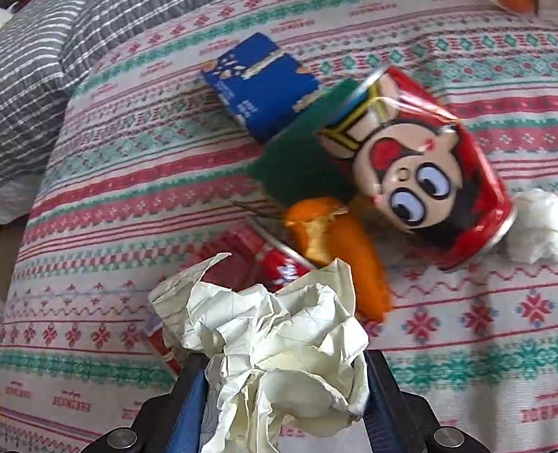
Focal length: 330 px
- what is distance between the point at (x=457, y=365) and the point at (x=212, y=415)
(Unit: cm)
- 11.8 centimeters.
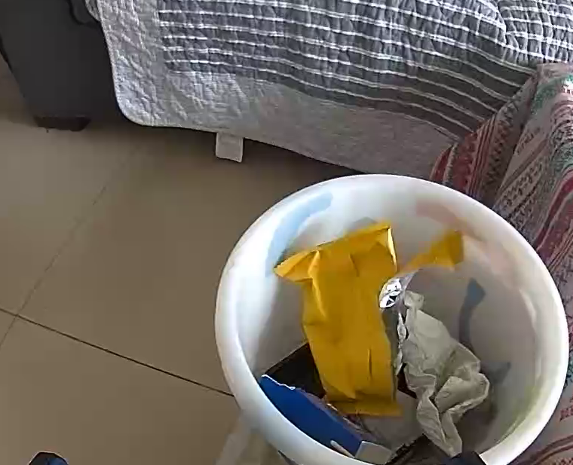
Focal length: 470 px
- what is distance between the point at (x=72, y=424) and the point at (x=506, y=38)
(Unit: cm)
- 66.2 centimeters.
